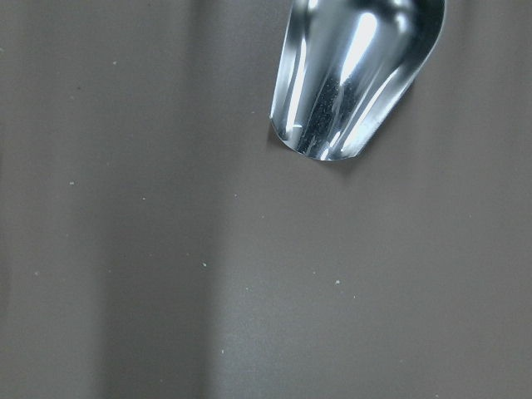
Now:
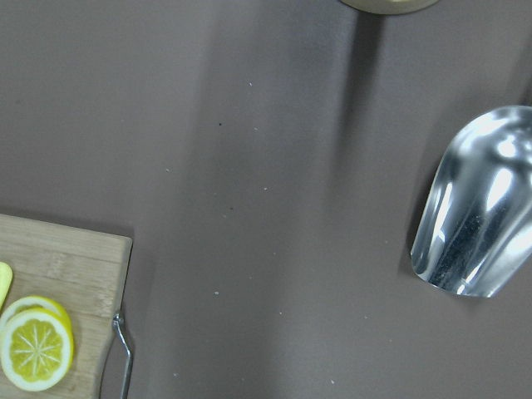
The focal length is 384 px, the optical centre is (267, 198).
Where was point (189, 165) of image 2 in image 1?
[24, 41]
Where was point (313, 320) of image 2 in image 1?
[179, 203]
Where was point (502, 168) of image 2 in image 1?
[363, 12]
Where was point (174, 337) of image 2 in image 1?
[31, 233]
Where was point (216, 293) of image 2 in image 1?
[71, 183]
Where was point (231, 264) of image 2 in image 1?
[84, 151]
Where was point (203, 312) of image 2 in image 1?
[59, 205]
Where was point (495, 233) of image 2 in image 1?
[358, 87]
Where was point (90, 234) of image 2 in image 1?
out of view
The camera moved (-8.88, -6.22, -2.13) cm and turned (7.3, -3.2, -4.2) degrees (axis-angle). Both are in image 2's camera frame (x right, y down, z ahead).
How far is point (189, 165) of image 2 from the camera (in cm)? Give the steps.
In image 1: (24, 41)
Lens distortion: small
Corrected for the turn = (24, 41) rotated by (-7.3, 3.2, 4.2) degrees = (72, 84)
Parallax in x = 72 - 189 = -117 px
Pixels from centre = 72 - 267 = -195 px
Depth = (focal length * move right - pixels from centre * move ahead) / parallax = (384 * (-8.88) - (-195) * (-2.13)) / (-117) = (-3409.92 - 415.35) / (-117) = -3825.27 / (-117) = 32.7 cm
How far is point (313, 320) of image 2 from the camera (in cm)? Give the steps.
In image 1: (179, 203)
Lens distortion: small
Corrected for the turn = (179, 203) rotated by (-7.3, 3.2, 4.2) degrees = (199, 246)
Parallax in x = 199 - 313 = -114 px
Pixels from centre = 199 - 267 = -68 px
Depth = (focal length * move right - pixels from centre * move ahead) / parallax = (384 * (-8.88) - (-68) * (-2.13)) / (-114) = (-3409.92 - 144.84) / (-114) = -3554.76 / (-114) = 31.2 cm
